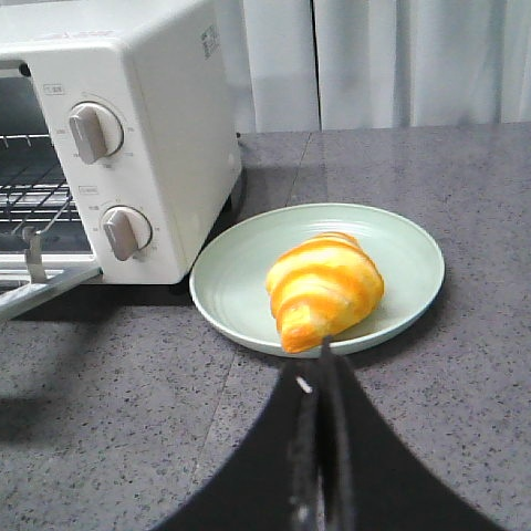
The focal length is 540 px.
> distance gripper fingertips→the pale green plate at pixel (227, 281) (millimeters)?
~336 millimeters.
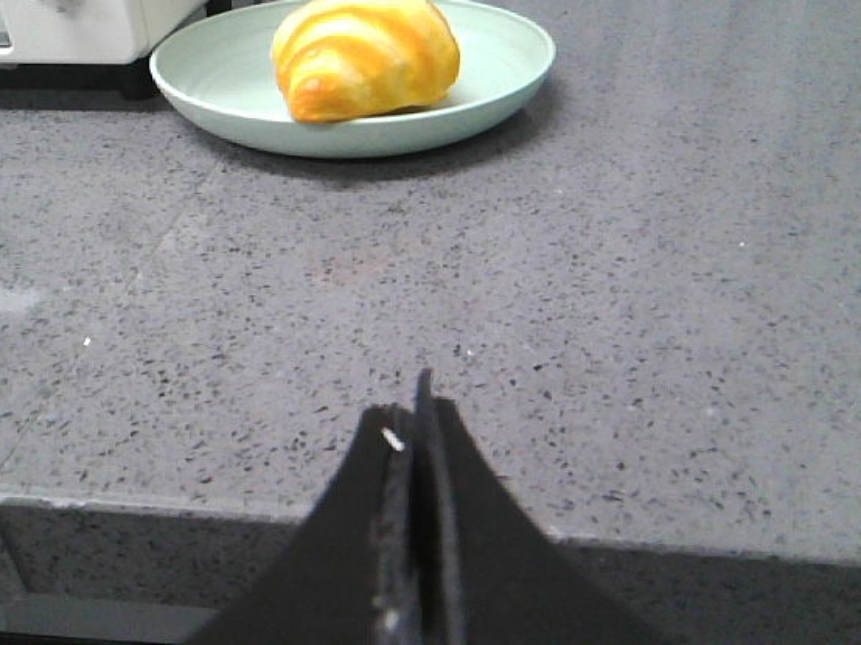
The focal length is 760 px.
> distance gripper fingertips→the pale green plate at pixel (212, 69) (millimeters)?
~327 millimeters.
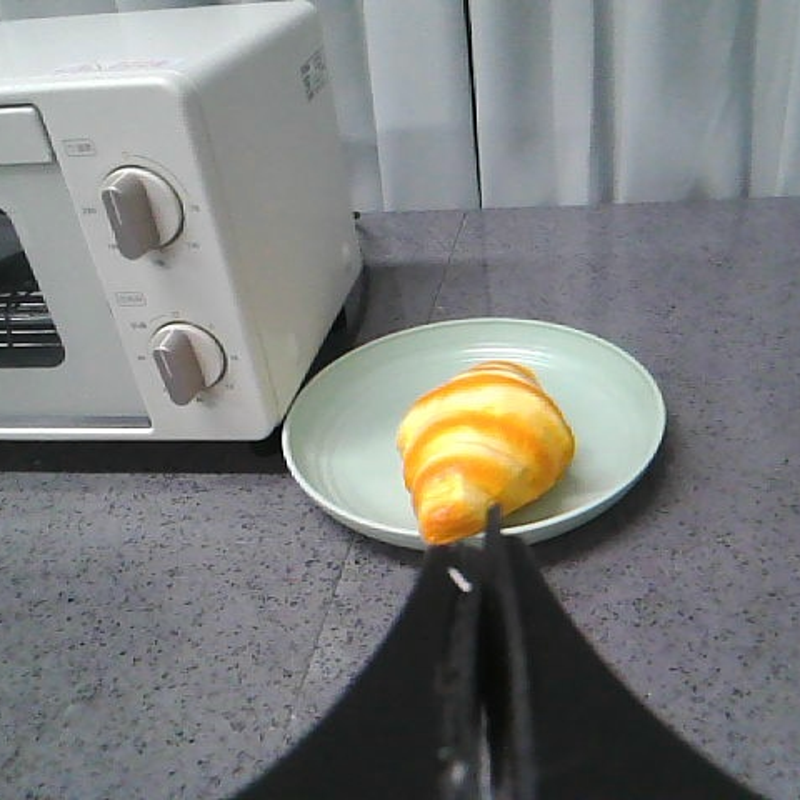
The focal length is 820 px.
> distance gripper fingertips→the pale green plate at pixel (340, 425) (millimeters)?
~343 millimeters.
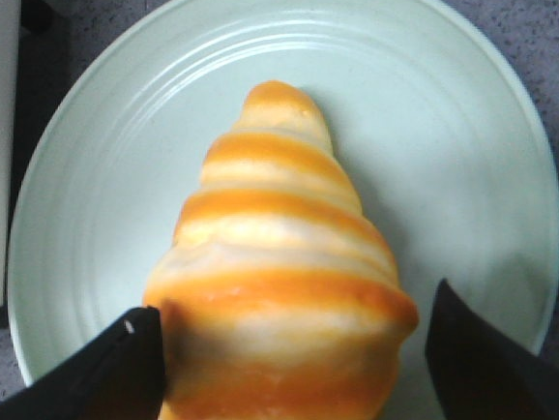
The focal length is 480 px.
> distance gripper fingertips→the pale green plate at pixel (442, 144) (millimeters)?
~90 millimeters.
